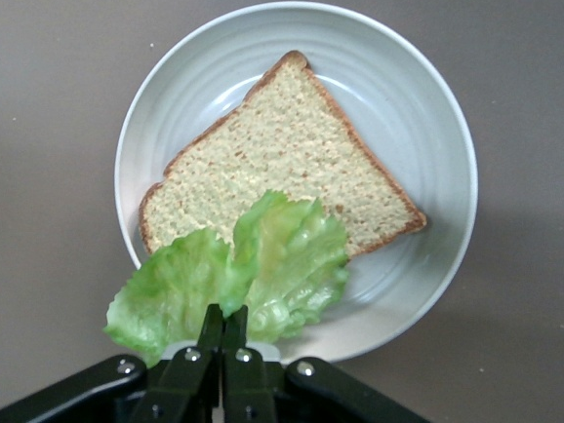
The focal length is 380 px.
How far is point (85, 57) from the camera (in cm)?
25.3
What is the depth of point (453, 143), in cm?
18.6
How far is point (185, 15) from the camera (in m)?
0.23
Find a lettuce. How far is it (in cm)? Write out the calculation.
Position in the image: (283, 269)
Edges: (124, 345), (344, 230)
Apparent span = √((344 - 124)² + (345 - 230)²) = 248 px
Physical span ≈ 10.1 cm
Distance from the camera = focal length × physical span / apparent span = 380 × 10.1 / 248 = 15.5 cm
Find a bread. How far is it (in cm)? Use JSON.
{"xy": [289, 140], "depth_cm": 20.5}
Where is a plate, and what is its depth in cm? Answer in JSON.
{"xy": [400, 105], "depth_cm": 19.9}
